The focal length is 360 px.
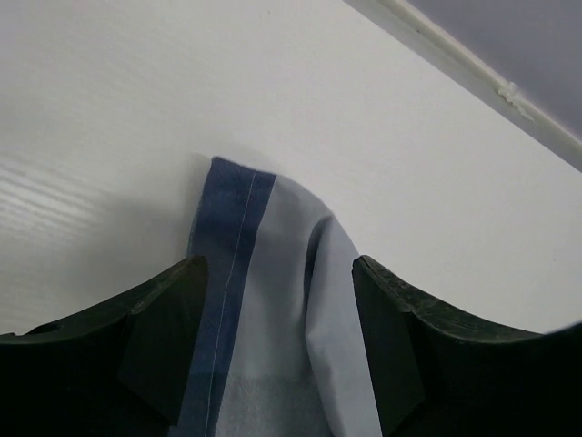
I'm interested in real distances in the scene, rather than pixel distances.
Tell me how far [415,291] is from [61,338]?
8.6cm

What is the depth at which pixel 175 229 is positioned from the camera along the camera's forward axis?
6.90 inches

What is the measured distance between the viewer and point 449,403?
0.063 metres

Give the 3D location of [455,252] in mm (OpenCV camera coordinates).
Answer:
(117, 21, 256)

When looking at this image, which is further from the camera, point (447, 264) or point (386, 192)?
point (447, 264)

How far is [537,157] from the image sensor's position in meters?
0.301

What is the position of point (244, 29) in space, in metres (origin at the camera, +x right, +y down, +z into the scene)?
(-0.028, -0.109, 0.198)

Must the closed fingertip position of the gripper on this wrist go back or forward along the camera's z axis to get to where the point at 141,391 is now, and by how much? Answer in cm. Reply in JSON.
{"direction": "back", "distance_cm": 6.1}

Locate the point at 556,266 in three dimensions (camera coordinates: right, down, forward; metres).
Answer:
(0.229, 0.037, 0.306)

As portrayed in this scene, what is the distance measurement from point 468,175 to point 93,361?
26.9 centimetres

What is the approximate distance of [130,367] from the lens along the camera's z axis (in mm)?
83

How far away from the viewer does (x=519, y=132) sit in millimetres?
292

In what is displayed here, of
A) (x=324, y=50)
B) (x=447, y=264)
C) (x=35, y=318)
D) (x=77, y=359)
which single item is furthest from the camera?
(x=447, y=264)

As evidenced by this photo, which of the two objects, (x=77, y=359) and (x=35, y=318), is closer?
(x=77, y=359)

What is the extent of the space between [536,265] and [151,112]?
1.024 feet

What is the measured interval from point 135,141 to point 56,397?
134 millimetres

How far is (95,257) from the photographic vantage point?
161mm

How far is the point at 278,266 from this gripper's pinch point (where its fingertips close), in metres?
0.044

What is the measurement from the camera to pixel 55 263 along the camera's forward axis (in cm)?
15.5

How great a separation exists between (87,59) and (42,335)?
0.143m

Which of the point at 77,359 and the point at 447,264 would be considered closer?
the point at 77,359

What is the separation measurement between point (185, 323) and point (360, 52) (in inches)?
7.79

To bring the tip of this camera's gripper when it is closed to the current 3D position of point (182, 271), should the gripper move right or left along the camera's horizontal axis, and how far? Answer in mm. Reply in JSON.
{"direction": "left", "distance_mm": 33}

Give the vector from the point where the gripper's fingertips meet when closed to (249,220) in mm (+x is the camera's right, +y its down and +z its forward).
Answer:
(-17, -18, 37)

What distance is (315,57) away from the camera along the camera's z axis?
216 mm

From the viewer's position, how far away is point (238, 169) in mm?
185

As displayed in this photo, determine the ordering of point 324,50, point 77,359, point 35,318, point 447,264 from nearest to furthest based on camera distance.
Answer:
point 77,359 < point 35,318 < point 324,50 < point 447,264
